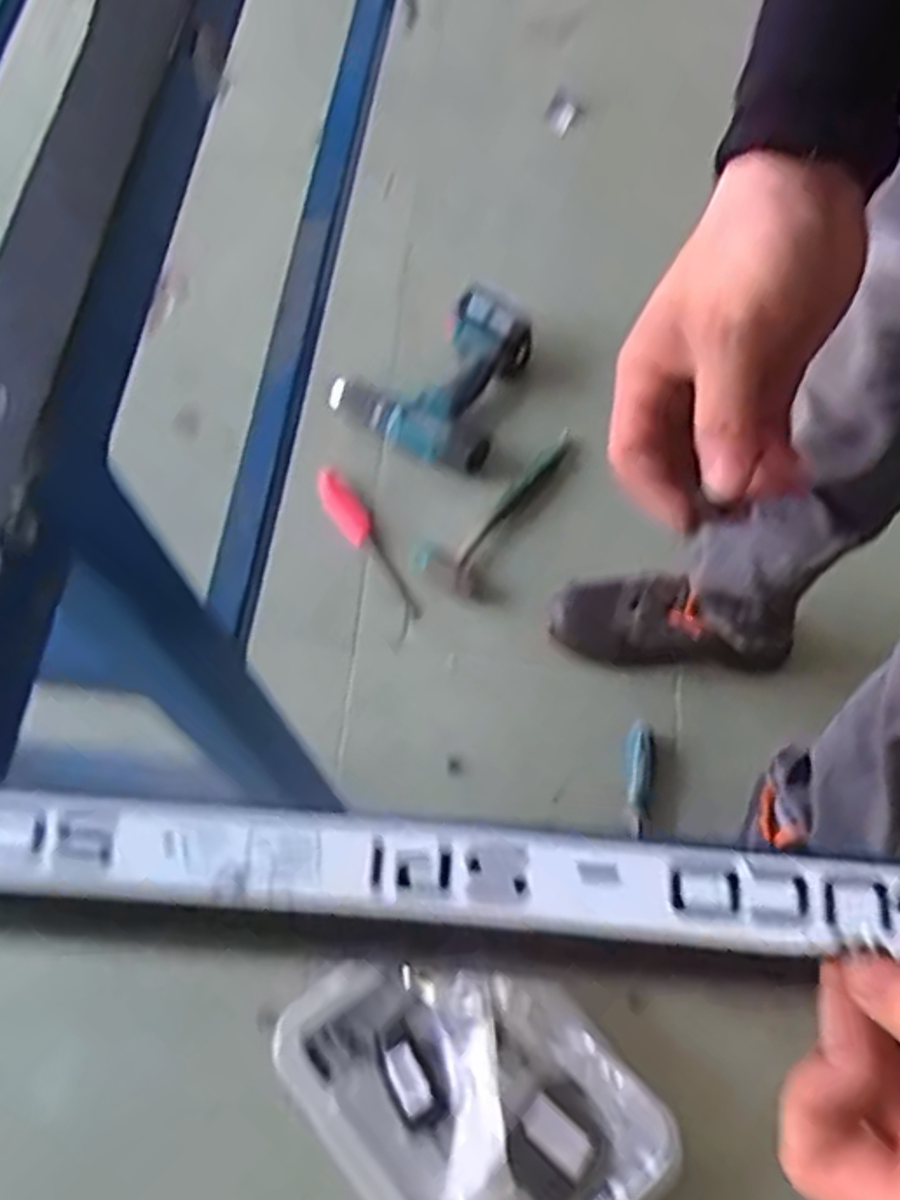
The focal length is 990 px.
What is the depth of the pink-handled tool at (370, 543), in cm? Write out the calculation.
Opposite edges: (318, 471), (421, 613)
True size across the line of sight ≈ 22.6 cm
Apparent size = √((421 - 318)² + (613 - 471)²) = 175 px
Depth = focal length × true size / apparent size = 990 × 22.6 / 175 = 127.9 cm
